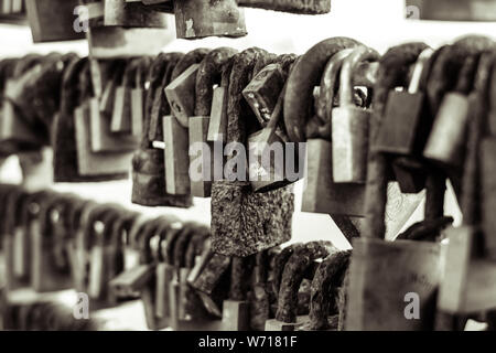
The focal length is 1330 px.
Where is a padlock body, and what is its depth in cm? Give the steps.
Position in the image: (392, 285)
Endpoints: (347, 330), (433, 243)
Apparent span = √((433 − 347)² + (330 − 243)²) = 122 px
Physical span ≈ 5.5 cm
Depth = focal length × physical span ÷ apparent span = 1330 × 5.5 ÷ 122 = 60.0 cm
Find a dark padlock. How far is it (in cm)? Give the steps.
Position in the image: (323, 157)
Endpoints: (327, 62), (334, 216)
Apparent span = √((334 − 327)² + (216 − 62)²) = 154 px
Physical span ≈ 7.4 cm
Depth = focal length × physical span ÷ apparent span = 1330 × 7.4 ÷ 154 = 63.9 cm
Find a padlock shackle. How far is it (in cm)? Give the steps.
Position in the image: (330, 85)
Endpoints: (326, 137), (340, 51)
Apparent span = √((340 − 326)² + (137 − 51)²) = 87 px
Physical span ≈ 4.2 cm
Depth = focal length × physical span ÷ apparent span = 1330 × 4.2 ÷ 87 = 64.2 cm
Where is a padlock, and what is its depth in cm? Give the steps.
Position in the image: (238, 186)
Endpoints: (240, 52), (247, 255)
Apparent span = √((247 − 240)² + (255 − 52)²) = 203 px
Physical span ≈ 10.7 cm
Depth = focal length × physical span ÷ apparent span = 1330 × 10.7 ÷ 203 = 70.1 cm
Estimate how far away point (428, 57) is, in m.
0.60
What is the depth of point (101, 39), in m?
0.82
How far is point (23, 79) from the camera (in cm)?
90.4
